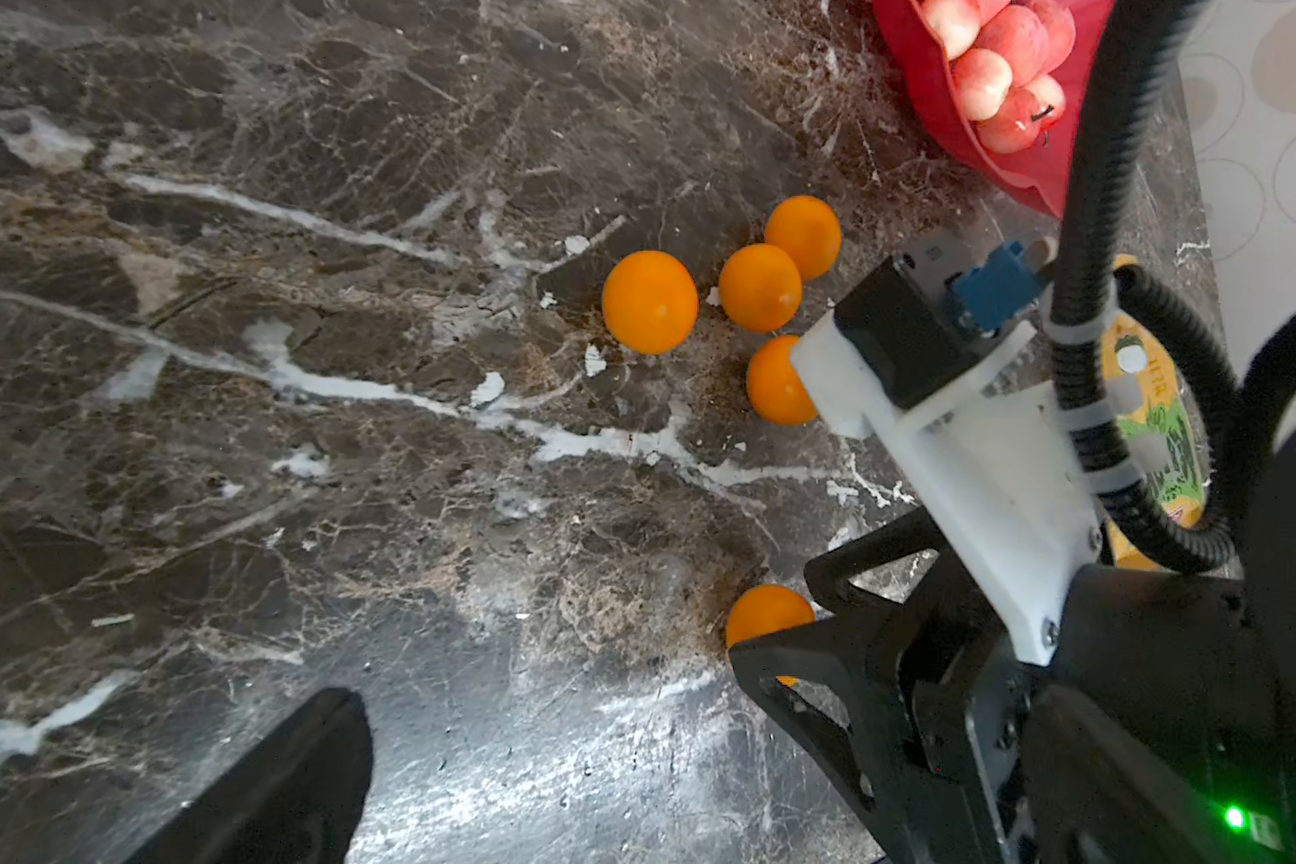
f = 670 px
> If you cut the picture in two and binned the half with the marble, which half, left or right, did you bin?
left
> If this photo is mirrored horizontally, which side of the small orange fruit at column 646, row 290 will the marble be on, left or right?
right
